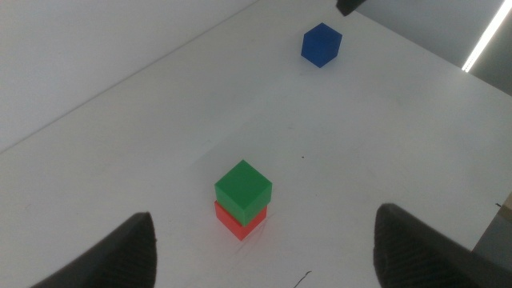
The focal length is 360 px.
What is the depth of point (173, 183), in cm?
57.8
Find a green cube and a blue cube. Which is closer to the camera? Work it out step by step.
Green cube: at (244, 187), depth ~ 43.7 cm
Blue cube: at (322, 38), depth ~ 68.3 cm
Comparison: 43.7 < 68.3
Closer to the camera: green cube
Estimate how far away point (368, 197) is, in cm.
55.1
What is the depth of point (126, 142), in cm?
62.4
